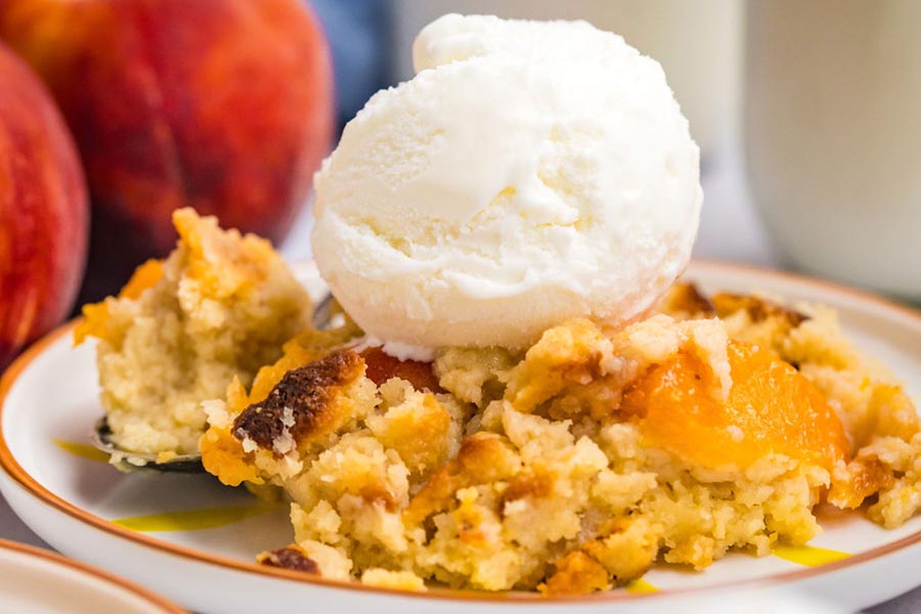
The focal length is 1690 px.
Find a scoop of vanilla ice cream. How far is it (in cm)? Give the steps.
Pixel: (509, 186)
Edges: (315, 257), (687, 122)
Span in the image = √((687 - 315)² + (257 - 122)²) = 396 px
True span ≈ 6.3 cm
Depth = focal length × true span / span in the image = 1690 × 6.3 / 396 = 26.9 cm
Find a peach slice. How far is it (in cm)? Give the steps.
Pixel: (738, 417)
Edges: (625, 396), (842, 427)
Span in the image = √((842 - 625)² + (427 - 396)²) = 219 px
True span ≈ 3.3 cm
Depth = focal length × true span / span in the image = 1690 × 3.3 / 219 = 25.5 cm
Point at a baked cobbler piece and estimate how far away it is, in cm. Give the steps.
Pixel: (189, 334)
Edges: (114, 461), (267, 242)
Span in the image = √((267 - 114)² + (461 - 242)²) = 267 px
True span ≈ 4.7 cm
Depth = focal length × true span / span in the image = 1690 × 4.7 / 267 = 29.7 cm
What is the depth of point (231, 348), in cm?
29.6
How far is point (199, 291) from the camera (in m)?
0.291
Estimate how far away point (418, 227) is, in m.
0.272
